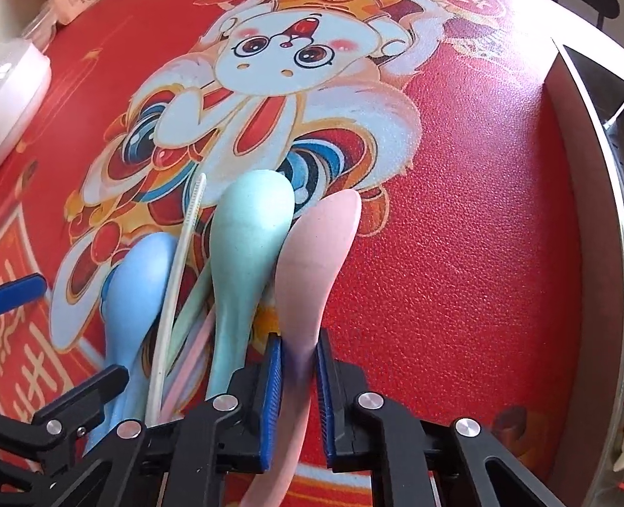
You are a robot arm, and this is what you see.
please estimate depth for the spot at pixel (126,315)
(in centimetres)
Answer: 12.3
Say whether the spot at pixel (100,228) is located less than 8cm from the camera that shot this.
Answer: no
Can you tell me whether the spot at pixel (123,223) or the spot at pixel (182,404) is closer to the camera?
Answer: spot at pixel (182,404)
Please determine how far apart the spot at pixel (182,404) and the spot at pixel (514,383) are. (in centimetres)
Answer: 15.5
